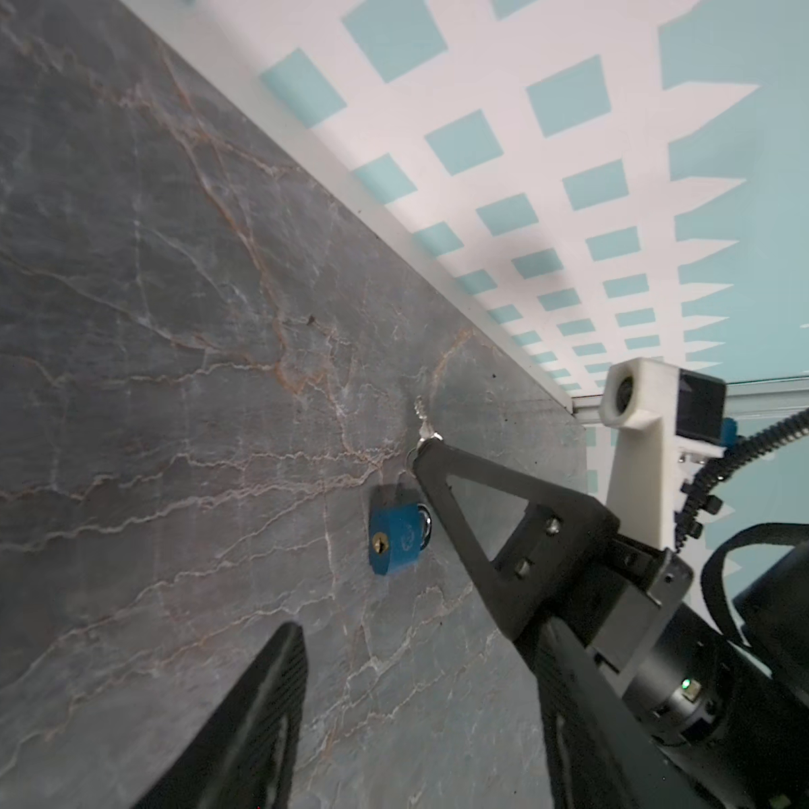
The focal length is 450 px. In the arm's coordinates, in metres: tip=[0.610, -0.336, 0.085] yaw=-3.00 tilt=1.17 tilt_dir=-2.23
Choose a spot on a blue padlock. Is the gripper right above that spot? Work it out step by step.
Blue padlock: pixel (400, 526)
Spot straight below the gripper: (210, 616)
Offset right in the picture ≈ 0.085 m
Offset up in the picture ≈ 0.019 m
Picture right, in the arm's axes = (cos(yaw), sin(yaw)) = (cos(-3.00), sin(-3.00)) = (-0.990, -0.141)
Picture up, in the arm's axes = (-sin(yaw), cos(yaw)) = (0.141, -0.990)
Move = offset right × picture right + offset up × picture up = 0.085 × (-0.990, -0.141) + 0.019 × (0.141, -0.990) = (-0.081, -0.031) m
New position = tip + move = (0.610, -0.336) + (-0.081, -0.031) = (0.529, -0.367) m
Distance to move = √((-0.081)² + (-0.031)²) = 0.087 m
Lined up (within 0.02 m)? 0.087 ≥ 0.02, so no
